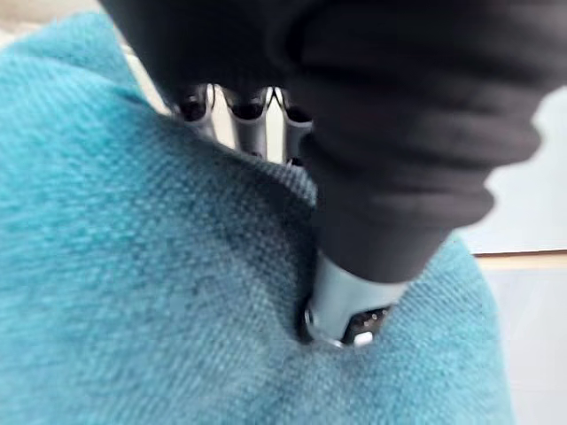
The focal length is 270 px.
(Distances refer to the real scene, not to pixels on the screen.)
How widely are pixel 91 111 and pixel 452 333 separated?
13.4 centimetres

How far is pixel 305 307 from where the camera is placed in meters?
0.09

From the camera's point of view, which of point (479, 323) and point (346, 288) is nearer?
point (346, 288)

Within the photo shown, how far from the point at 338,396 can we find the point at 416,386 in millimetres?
26

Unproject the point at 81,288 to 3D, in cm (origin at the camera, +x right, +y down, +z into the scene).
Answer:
(-5.3, 1.7, 6.8)

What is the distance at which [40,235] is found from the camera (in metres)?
0.07

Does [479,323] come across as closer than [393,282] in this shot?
No

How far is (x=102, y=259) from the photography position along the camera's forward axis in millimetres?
70

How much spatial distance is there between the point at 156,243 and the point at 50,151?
37 millimetres

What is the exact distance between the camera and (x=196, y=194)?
8.0cm

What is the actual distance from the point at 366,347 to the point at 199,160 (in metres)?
0.08

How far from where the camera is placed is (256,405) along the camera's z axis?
0.08 meters

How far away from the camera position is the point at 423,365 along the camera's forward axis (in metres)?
0.09

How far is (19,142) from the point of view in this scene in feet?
0.23

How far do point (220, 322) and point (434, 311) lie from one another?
73mm

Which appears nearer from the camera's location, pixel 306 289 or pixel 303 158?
pixel 303 158

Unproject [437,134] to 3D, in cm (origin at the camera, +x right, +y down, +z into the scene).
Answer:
(2.4, -1.4, 4.5)

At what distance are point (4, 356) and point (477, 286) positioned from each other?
0.14 meters

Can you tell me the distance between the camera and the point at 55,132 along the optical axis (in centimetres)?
7.3

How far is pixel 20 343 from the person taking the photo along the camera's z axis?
0.212 feet

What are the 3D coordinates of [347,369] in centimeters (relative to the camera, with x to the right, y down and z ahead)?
(1.9, 5.0, 9.0)
